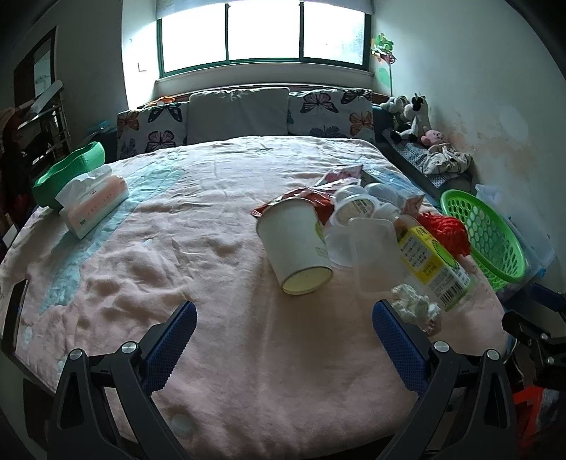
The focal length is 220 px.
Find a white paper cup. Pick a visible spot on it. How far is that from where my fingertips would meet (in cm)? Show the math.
Where the fingertips would meet: pixel (282, 297), depth ≈ 13.1 cm
White paper cup: pixel (289, 229), depth ≈ 21.5 cm
Ahead = object depth - fingertip depth = 21.5 - 13.1 = 8.4 cm
Right of the fingertips ≈ 0.8 cm
Down from the fingertips ≈ -4.6 cm
Distance = √(ahead² + right² + down²) = √(8.4² + 0.8² + (-4.6)²) = 9.6 cm
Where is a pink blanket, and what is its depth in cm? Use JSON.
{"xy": [276, 374], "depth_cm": 16.4}
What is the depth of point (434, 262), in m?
0.192
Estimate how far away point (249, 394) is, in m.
0.149
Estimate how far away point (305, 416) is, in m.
0.135
